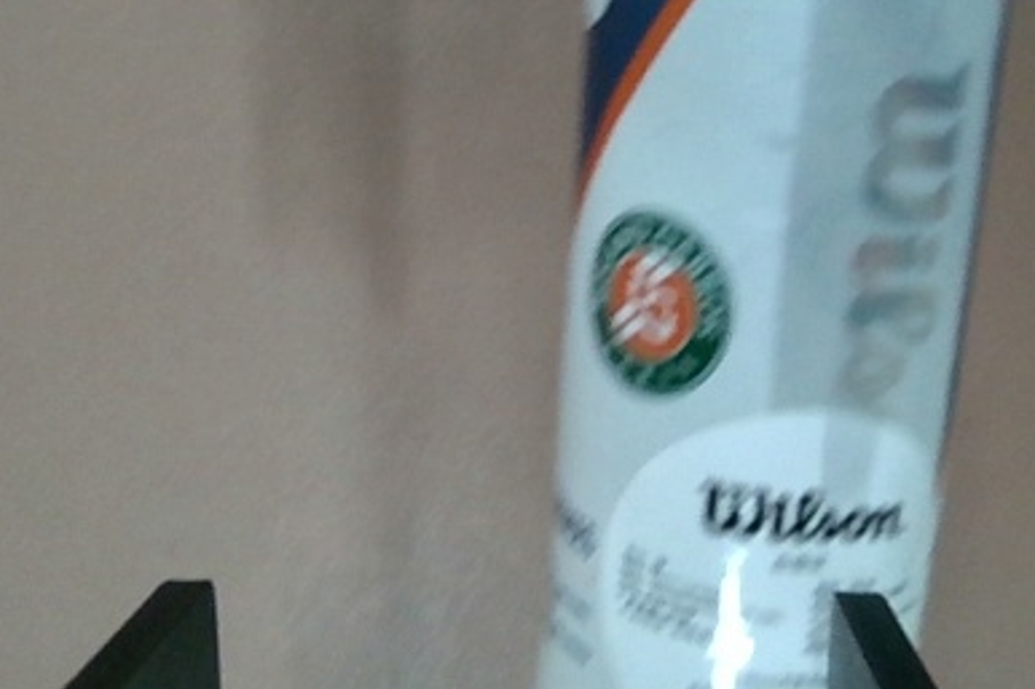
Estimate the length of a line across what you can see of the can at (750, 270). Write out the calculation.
Actual size ≈ 6.6 cm
Edge pixels: (572, 258), (965, 285)
Size in the image = √((965 − 572)² + (285 − 258)²) = 394 px
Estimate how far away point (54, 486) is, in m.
0.239
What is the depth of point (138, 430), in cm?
23.7
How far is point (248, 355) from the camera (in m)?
0.234
